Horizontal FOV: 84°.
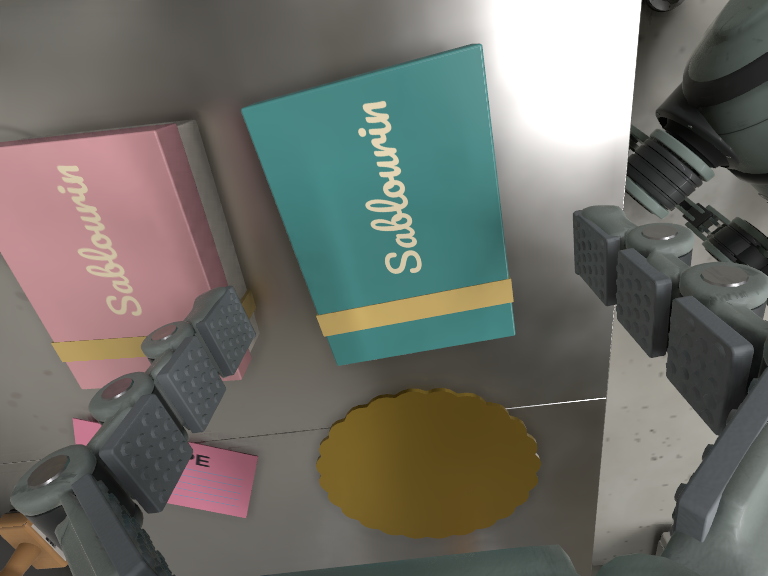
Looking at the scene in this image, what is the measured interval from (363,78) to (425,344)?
11.8cm

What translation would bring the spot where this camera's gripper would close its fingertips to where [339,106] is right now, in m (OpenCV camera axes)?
(-0.022, -0.062, 0.005)

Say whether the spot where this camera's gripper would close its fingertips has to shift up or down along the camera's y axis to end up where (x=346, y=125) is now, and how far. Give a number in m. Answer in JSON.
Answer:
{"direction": "up", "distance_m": 0.056}

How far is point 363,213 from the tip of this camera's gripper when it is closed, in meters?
0.039

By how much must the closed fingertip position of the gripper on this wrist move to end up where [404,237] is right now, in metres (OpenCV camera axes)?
(0.003, -0.017, 0.029)

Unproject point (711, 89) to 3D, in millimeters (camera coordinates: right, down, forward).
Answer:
(350, -212, 458)

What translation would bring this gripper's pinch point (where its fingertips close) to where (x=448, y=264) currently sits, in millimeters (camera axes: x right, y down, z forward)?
(22, -6, 34)

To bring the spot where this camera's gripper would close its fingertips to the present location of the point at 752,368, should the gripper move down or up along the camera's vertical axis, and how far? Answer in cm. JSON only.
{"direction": "down", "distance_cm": 1.9}

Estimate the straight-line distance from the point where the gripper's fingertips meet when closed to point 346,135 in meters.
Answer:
0.057

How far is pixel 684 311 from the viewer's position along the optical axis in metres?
0.085

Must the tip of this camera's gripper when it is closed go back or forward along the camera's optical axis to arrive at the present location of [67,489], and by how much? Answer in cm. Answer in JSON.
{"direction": "back", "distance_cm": 6.5}

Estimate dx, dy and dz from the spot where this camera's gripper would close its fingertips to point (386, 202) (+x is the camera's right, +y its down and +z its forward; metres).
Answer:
(-0.005, -0.031, 0.022)

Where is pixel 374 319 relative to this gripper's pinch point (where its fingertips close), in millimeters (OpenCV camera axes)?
(-10, 18, 49)

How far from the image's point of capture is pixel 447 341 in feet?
0.669

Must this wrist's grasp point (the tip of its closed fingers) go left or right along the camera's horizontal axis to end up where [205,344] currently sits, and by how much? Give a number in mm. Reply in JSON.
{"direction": "left", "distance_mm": 62}

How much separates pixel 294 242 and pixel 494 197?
0.084 meters

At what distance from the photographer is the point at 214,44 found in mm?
181

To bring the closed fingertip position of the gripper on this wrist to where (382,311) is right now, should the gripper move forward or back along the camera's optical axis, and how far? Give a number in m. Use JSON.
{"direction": "forward", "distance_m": 0.047}

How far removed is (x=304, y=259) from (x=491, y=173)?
8.4 centimetres

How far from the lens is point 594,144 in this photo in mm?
196
